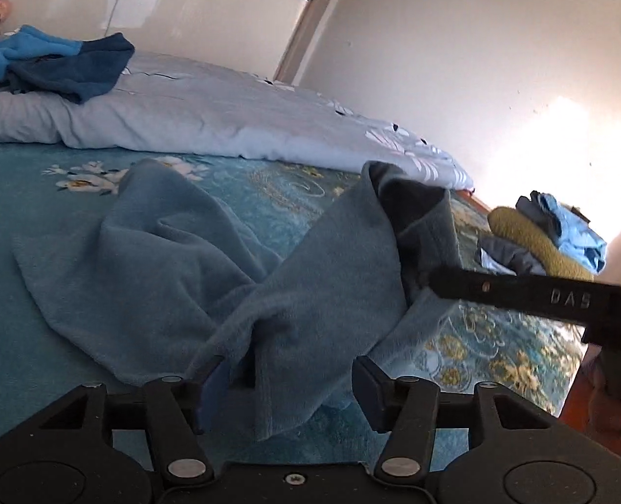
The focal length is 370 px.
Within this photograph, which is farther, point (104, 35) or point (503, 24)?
point (503, 24)

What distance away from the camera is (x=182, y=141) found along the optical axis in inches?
20.42

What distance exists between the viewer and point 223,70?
1.28 metres

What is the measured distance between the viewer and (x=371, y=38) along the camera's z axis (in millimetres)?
2836

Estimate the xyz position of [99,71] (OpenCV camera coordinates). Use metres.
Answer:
(-0.331, -0.296, 0.461)

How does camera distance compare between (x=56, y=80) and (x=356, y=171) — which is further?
(x=356, y=171)

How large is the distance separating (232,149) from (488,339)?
1.586ft

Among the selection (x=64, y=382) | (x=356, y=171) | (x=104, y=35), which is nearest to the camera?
(x=64, y=382)

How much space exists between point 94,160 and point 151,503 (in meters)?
0.49

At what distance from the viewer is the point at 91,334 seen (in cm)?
20.3

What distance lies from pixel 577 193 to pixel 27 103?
2.38 metres

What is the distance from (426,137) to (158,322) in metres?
2.65

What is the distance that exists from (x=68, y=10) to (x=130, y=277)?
5.714ft

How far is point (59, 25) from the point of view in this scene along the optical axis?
1.13m

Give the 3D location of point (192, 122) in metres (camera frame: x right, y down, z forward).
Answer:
(-0.186, -0.209, 0.539)

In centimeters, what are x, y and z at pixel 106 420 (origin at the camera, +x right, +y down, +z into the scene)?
(-4.7, 3.9, 6.8)

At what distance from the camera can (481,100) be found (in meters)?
2.15

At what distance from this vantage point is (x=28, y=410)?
0.14 m

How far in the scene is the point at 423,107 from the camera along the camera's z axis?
251.5cm

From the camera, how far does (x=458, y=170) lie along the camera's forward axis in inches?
46.34

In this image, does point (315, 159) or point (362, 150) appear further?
point (362, 150)

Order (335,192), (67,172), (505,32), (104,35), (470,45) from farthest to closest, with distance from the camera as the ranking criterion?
(470,45), (505,32), (104,35), (335,192), (67,172)

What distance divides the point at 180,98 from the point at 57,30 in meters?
1.27
